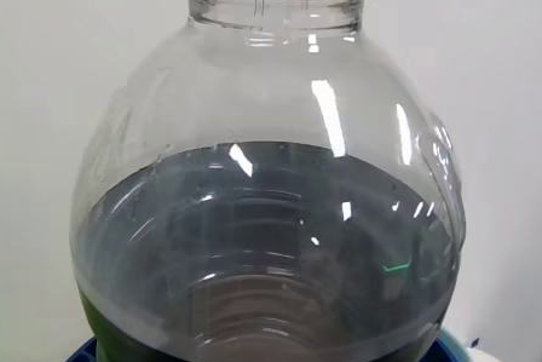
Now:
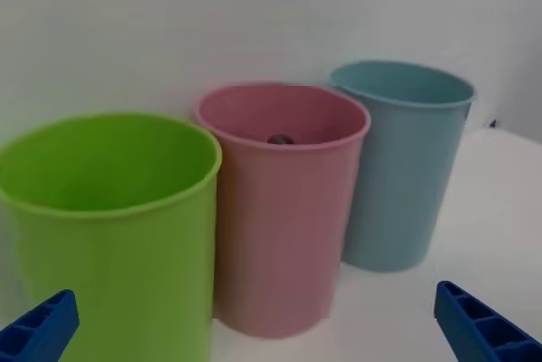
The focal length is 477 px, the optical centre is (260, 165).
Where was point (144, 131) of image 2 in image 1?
out of view
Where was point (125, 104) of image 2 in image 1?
[6, 353]
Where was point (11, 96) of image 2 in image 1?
out of view
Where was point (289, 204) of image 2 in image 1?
out of view
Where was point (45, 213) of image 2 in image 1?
out of view
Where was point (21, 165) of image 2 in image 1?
out of view
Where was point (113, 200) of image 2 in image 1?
out of view
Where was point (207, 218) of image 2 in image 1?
out of view
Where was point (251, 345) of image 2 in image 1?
out of view
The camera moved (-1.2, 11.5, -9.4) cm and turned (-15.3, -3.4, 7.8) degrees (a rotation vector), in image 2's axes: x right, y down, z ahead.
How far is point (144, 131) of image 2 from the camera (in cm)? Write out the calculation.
Match in image 1: out of view, so can't triangulate
Depth by eye ≈ 43.1 cm
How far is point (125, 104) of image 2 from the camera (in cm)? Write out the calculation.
Match in image 1: (6, 353)
Lens distortion: small
Corrected for the turn = (6, 353) rotated by (15.3, 3.4, -7.8) degrees = (74, 241)
Disparity in y = 241 − 104 = 137 px
Pixels from centre = 241 − 165 = 76 px
Depth = (focal length × move down − pixels from centre × move ahead) / disparity = (477 × 11.5 − 76 × (-9.4)) / 137 = (5485.5 − (-714.4)) / 137 = 6199.9 / 137 = 45.3 cm
